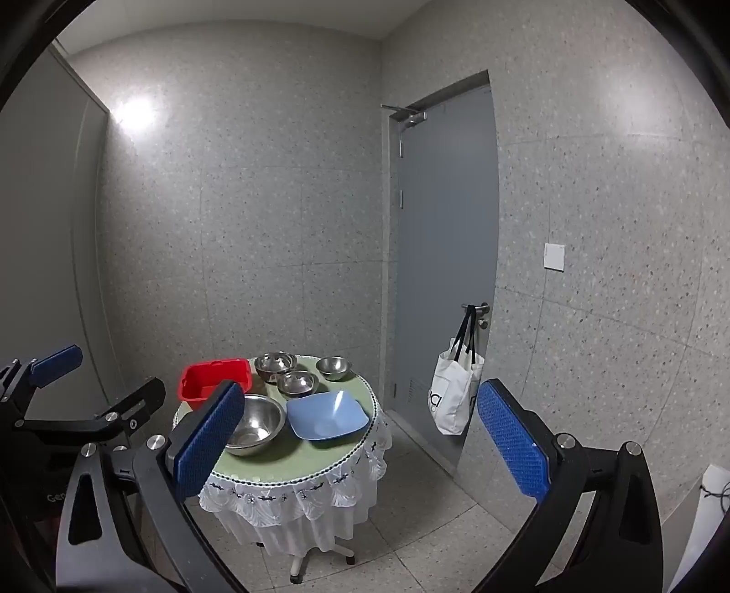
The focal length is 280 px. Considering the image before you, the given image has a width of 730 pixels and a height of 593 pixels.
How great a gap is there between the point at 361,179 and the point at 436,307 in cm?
92.4

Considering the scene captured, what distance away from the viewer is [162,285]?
4.376 ft

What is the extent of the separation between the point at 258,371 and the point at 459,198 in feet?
3.779

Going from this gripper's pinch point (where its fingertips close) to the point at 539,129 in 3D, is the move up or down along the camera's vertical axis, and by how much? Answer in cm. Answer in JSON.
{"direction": "up", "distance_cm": 66.4}

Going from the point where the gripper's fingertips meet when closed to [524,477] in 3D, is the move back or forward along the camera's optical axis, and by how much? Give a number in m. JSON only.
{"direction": "back", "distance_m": 0.053}

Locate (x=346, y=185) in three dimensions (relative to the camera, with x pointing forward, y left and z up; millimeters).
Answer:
(1659, 89, 731)

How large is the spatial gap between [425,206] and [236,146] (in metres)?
1.137

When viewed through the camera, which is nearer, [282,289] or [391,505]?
[391,505]

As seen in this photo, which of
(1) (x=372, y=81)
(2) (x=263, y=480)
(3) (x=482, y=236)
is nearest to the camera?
(2) (x=263, y=480)

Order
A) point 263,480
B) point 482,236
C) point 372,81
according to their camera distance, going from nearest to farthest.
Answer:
point 263,480, point 482,236, point 372,81

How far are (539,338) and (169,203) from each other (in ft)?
6.189

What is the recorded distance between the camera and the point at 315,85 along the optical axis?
1.391 meters

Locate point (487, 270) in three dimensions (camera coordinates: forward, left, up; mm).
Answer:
(1149, -553, 146)

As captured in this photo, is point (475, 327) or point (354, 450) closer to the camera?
point (354, 450)

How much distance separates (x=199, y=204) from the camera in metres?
1.326

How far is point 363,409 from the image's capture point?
726 millimetres

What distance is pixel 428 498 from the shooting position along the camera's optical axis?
129.5 cm

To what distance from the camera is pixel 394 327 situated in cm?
195.0

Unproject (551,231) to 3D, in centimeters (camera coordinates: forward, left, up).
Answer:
(79.2, -65.1, 24.5)

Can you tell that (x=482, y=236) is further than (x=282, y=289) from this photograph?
No

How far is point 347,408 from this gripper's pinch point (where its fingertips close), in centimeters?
62.3

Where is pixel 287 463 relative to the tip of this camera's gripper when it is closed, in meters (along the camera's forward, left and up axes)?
(0.417, 0.165, -0.320)

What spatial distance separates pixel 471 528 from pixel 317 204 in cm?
203.5

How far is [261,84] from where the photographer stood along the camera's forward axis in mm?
1254

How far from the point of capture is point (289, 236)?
62.74 inches

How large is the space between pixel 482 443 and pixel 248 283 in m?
1.526

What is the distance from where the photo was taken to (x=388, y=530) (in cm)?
109.7
